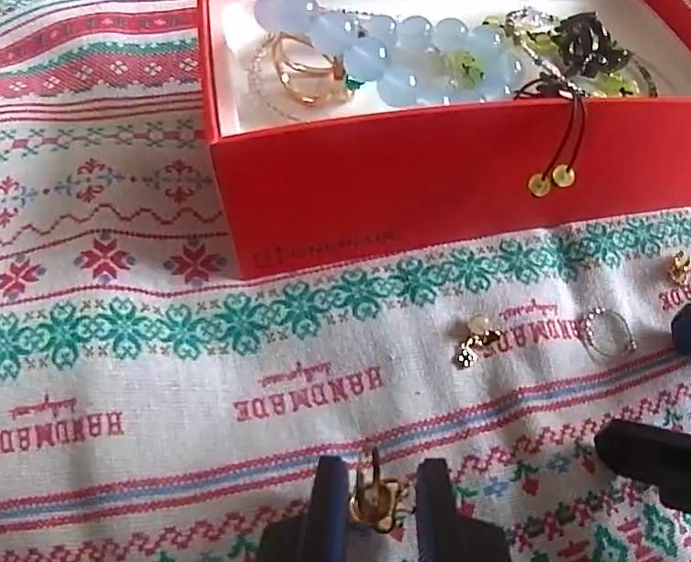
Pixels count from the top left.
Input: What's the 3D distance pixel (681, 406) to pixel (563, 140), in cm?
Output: 8.8 centimeters.
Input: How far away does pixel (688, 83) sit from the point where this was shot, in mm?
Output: 171 millimeters.
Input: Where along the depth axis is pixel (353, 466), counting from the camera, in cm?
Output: 13.6 centimeters.
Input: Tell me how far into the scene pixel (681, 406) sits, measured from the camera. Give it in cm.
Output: 14.8 centimeters.
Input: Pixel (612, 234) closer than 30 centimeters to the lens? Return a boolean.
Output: True
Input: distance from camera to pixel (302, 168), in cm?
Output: 13.1 centimeters.
